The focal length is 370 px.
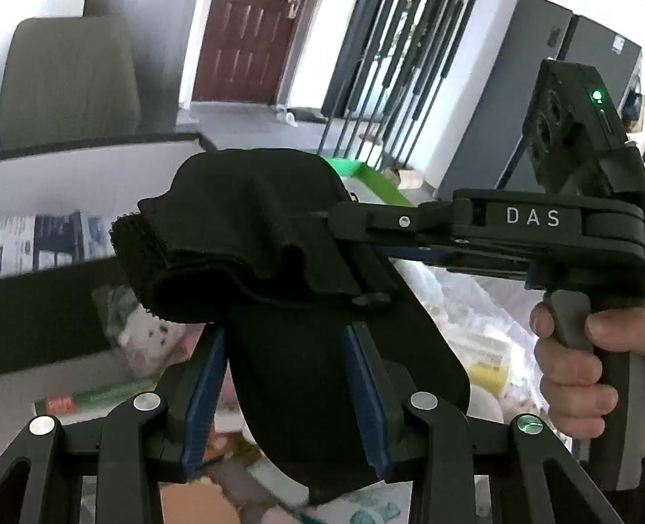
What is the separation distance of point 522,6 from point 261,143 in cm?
211.7

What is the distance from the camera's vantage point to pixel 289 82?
116.83 inches

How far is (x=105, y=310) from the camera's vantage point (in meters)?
0.22

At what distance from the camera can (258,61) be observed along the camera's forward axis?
2.75 meters

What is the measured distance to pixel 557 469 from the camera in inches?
2.19

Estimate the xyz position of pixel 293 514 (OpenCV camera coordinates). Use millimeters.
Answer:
(-15, 173, 203)

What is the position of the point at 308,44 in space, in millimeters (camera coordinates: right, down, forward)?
(-85, -1889, 2749)

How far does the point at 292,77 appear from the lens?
2.92 metres

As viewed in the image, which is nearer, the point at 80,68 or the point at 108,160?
the point at 108,160

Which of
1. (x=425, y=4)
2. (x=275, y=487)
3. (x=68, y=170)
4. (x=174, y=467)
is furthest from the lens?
(x=425, y=4)

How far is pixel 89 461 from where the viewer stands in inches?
2.33

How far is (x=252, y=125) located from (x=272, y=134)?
19.5 cm

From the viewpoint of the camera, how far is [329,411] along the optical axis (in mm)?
107

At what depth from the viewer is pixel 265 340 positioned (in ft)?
0.37

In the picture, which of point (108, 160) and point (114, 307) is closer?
point (114, 307)

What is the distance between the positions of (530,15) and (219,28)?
2.30 meters

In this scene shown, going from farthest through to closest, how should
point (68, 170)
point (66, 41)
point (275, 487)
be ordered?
point (66, 41), point (68, 170), point (275, 487)

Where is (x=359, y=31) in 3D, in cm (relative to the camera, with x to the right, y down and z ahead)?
(35.2, -190.2, 256.6)

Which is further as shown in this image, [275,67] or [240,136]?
[275,67]

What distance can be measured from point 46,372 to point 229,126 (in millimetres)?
2633

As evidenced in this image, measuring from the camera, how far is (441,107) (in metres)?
2.36

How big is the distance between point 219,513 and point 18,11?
122.0 cm

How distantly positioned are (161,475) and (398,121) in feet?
9.03
